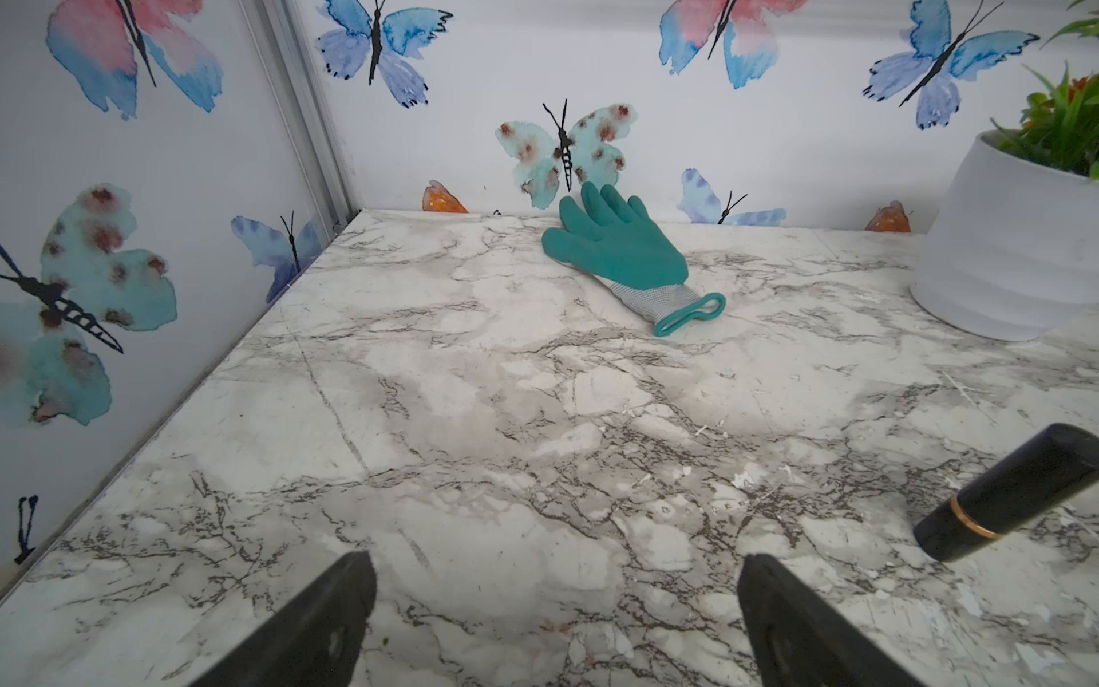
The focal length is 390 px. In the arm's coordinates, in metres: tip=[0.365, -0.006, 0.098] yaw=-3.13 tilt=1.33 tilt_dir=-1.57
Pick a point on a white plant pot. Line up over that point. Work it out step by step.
White plant pot: at (1009, 265)
Where the gripper would land: (550, 666)
Error right in the image: about 0.306 m
Error up in the image: about 0.188 m
Image right, in the arm's axes = (cos(yaw), sin(yaw)) = (cos(-3.13), sin(-3.13)) = (-1.000, -0.012)
Image up, in the arm's axes = (-sin(yaw), cos(yaw)) = (0.012, -1.000)
Move = error right * image right + error up * image up = 0.306 * (-1.000, -0.012) + 0.188 * (0.012, -1.000) = (-0.304, -0.192) m
Target = tip + move = (0.365, -0.006) + (-0.304, -0.192) = (0.061, -0.198) m
Length of the move = sqrt((-0.304)^2 + (-0.192)^2) = 0.360 m
Already lined up (within 0.02 m)? 0.360 >= 0.02, so no
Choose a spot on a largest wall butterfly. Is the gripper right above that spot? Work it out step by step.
Largest wall butterfly: at (146, 24)
Where the gripper would land: (550, 666)
Error right in the image: about -0.294 m
Error up in the image: about 0.316 m
Image right, in the arm's axes = (cos(yaw), sin(yaw)) = (cos(-3.13), sin(-3.13)) = (-1.000, -0.012)
Image up, in the arm's axes = (-sin(yaw), cos(yaw)) = (0.012, -1.000)
Move = error right * image right + error up * image up = -0.294 * (-1.000, -0.012) + 0.316 * (0.012, -1.000) = (0.298, -0.312) m
Target = tip + move = (0.365, -0.006) + (0.298, -0.312) = (0.663, -0.318) m
Length of the move = sqrt(0.298^2 + (-0.312)^2) = 0.431 m
Lined up (within 0.02 m)? 0.431 >= 0.02, so no
